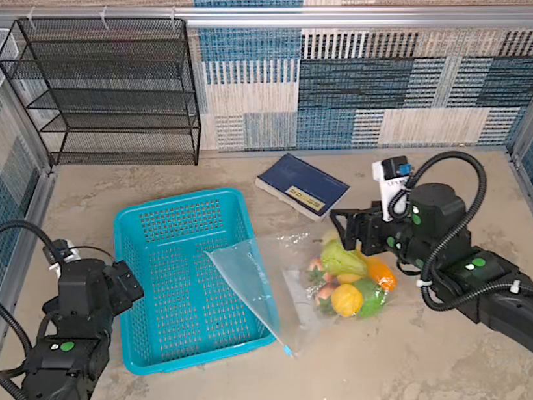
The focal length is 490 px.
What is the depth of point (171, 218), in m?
1.02
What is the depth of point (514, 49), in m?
1.05
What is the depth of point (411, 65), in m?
1.09
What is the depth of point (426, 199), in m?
0.63
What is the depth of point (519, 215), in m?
1.12
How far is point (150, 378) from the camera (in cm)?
88.0
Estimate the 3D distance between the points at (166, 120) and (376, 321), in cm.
66.2
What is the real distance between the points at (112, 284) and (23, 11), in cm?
57.1
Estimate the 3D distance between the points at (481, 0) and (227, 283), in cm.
73.2
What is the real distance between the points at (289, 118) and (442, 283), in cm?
66.8
